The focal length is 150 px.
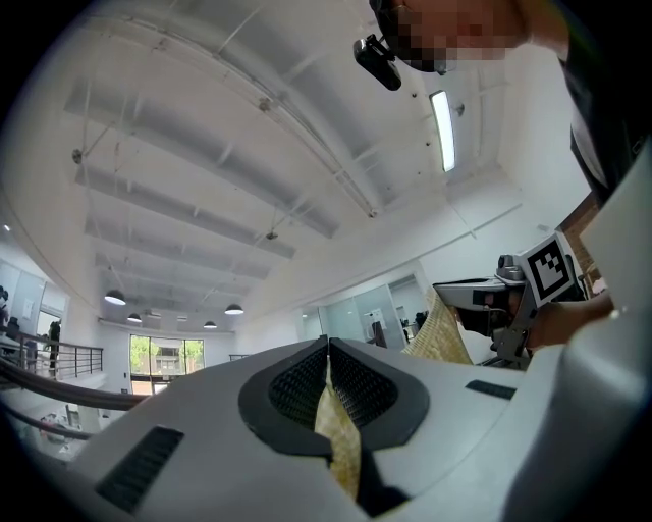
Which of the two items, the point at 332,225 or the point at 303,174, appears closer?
the point at 303,174

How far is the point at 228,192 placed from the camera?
2.44 metres

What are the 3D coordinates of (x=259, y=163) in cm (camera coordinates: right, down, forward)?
(-108.2, -156.7, 209.9)

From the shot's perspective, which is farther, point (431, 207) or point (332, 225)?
point (332, 225)

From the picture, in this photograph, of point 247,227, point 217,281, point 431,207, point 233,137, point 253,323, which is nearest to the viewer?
point 233,137

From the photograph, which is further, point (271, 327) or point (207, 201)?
point (271, 327)

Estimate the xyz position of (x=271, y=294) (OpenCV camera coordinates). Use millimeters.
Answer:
(-1945, 1120, 5151)

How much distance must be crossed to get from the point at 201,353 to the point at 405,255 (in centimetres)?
921.6

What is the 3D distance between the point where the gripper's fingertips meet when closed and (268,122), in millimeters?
2524

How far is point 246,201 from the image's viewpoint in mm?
2720

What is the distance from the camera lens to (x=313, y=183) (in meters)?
2.65

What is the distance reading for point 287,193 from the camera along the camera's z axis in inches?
108.21

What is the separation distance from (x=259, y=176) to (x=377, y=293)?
4671 millimetres

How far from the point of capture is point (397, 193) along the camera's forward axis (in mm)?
3045

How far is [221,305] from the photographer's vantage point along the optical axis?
606.2 centimetres

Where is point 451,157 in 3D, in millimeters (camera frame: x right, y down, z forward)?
(1790, -1507, 1607)

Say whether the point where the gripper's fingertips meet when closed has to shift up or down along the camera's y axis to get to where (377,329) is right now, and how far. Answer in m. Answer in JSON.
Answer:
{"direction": "down", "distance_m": 1.303}

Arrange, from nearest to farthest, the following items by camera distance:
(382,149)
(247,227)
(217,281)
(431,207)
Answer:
1. (382,149)
2. (431,207)
3. (247,227)
4. (217,281)

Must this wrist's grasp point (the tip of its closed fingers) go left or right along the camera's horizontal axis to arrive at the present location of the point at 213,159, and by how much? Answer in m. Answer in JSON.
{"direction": "left", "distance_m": 1.764}

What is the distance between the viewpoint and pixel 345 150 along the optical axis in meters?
2.02

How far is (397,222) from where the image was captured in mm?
3114

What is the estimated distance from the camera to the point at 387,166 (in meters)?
2.43

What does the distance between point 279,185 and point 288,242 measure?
1.88m

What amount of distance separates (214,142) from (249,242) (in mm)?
2440

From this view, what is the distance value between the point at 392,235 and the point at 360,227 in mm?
816

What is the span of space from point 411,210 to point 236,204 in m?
3.60

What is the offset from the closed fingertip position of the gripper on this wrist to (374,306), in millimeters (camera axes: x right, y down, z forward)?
(1586, 1453, 4904)
